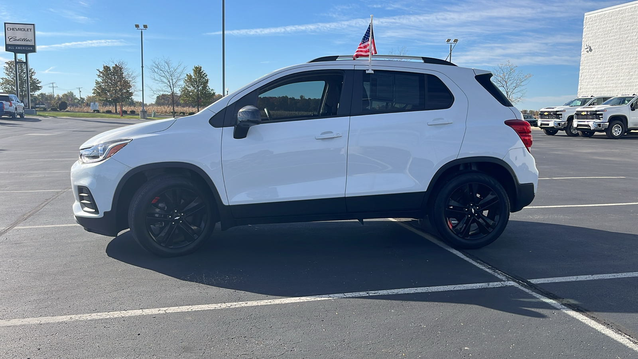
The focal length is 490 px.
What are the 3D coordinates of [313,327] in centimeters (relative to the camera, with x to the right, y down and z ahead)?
(-4, 103, 344)

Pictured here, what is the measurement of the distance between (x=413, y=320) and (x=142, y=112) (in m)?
53.5

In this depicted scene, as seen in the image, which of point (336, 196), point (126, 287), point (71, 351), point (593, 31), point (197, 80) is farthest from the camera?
point (197, 80)

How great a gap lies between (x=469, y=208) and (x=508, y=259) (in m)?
0.66

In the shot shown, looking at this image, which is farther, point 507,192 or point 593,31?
point 593,31

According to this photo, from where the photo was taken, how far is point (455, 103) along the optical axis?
5.18m

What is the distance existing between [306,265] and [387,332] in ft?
5.15

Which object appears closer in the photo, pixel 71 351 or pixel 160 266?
pixel 71 351

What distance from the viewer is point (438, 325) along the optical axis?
11.4 feet

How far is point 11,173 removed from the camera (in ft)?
36.4

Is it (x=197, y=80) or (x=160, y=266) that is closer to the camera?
(x=160, y=266)

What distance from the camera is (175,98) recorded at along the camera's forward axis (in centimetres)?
6794

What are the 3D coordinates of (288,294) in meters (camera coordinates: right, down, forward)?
(-0.25, 0.95, 4.05)

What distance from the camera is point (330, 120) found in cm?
489

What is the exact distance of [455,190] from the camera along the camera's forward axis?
5199 millimetres

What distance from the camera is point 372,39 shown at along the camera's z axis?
5.54 metres

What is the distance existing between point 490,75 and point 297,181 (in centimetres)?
244

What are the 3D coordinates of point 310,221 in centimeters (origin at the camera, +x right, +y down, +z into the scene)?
(-9, 43, 503)

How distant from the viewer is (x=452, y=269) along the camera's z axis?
15.4 ft

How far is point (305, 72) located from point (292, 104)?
1.24 ft

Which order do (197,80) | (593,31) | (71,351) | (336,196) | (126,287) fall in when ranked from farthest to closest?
(197,80), (593,31), (336,196), (126,287), (71,351)

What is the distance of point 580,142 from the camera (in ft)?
79.3

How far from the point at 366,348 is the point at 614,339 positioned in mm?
1658
